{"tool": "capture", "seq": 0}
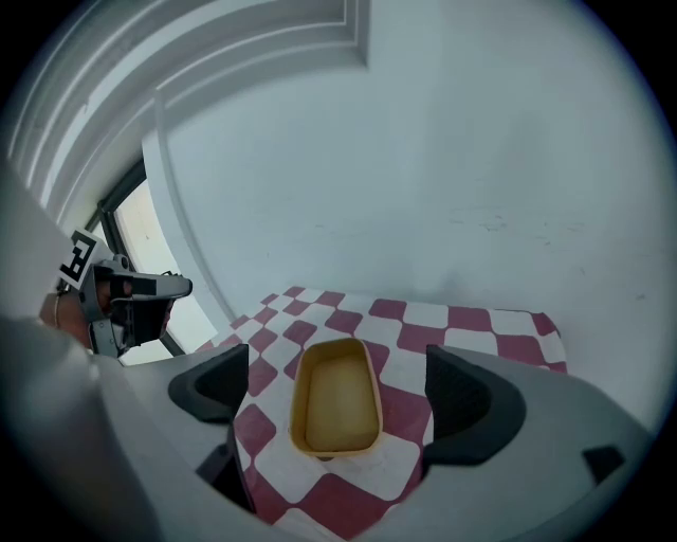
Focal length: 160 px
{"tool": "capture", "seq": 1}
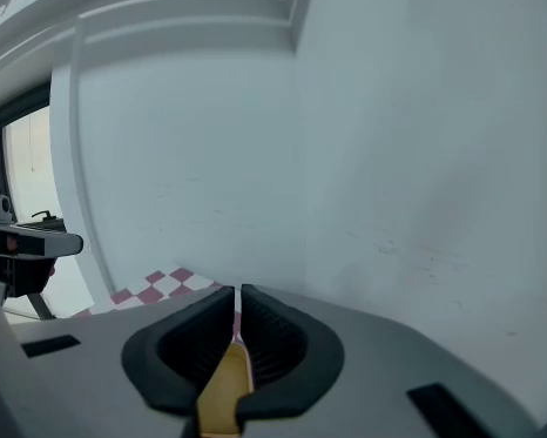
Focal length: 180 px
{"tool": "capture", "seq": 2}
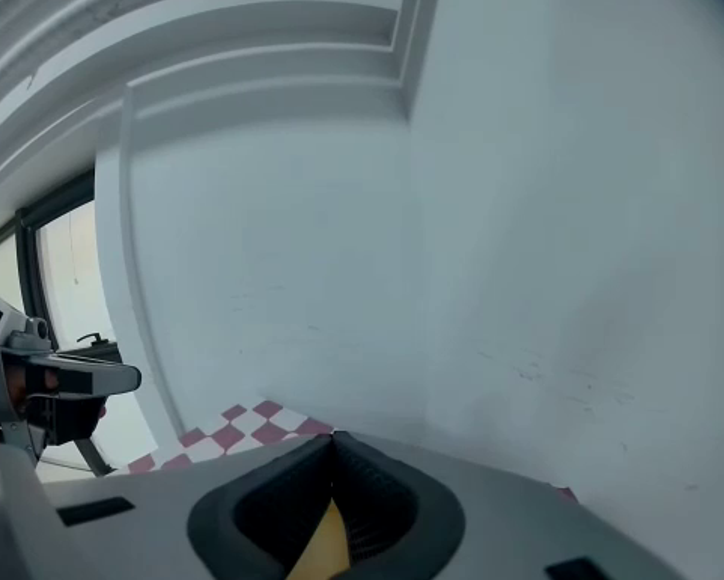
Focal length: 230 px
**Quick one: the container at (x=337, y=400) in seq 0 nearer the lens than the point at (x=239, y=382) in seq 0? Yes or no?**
No.

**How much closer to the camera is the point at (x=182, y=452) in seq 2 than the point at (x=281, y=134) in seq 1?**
32.4 cm.

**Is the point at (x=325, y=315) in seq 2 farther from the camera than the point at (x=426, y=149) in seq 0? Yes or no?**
Yes.

